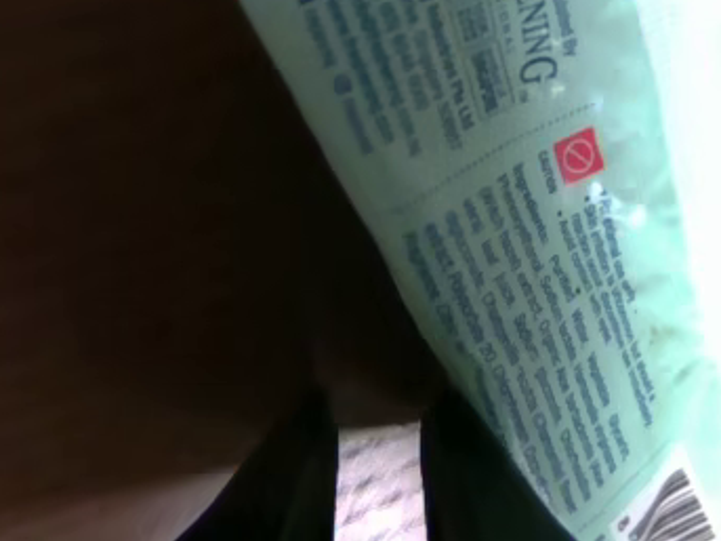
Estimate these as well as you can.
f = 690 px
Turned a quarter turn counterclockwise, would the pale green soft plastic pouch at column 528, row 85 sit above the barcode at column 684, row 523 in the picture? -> no
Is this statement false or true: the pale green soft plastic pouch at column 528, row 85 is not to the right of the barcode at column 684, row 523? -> true
